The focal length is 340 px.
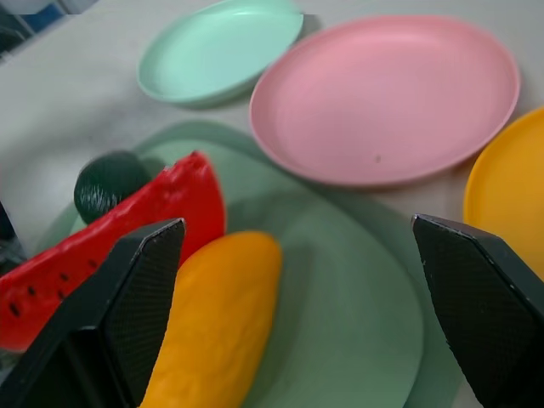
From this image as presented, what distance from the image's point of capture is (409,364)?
161 mm

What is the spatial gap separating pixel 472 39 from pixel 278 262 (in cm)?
22.1

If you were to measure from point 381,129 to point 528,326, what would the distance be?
20.4cm

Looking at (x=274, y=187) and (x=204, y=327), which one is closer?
(x=204, y=327)

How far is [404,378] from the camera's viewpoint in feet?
0.519

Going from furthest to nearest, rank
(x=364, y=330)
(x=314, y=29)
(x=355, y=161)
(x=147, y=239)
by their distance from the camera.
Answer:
(x=314, y=29) > (x=355, y=161) > (x=364, y=330) > (x=147, y=239)

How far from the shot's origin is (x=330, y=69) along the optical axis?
0.299 meters

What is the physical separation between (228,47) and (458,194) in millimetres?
296

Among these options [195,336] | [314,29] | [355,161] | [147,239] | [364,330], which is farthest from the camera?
[314,29]

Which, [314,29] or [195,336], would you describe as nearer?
[195,336]

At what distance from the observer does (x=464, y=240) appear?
0.075 m

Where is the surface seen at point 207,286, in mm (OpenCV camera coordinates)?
(-28, 39, 157)

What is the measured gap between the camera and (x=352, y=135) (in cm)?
25.0

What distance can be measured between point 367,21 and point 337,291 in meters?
0.243

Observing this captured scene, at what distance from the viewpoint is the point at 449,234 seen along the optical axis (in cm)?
8.0

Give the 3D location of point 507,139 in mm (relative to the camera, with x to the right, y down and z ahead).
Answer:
(142, -38, 197)

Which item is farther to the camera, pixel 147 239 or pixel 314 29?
pixel 314 29

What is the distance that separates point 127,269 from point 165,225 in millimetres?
23

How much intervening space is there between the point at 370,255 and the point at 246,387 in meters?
0.098

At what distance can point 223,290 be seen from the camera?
6.12 inches

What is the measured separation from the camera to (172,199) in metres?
0.185

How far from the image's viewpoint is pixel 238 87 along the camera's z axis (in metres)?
0.310

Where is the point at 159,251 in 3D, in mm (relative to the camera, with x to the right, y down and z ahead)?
(-26, 11, 80)
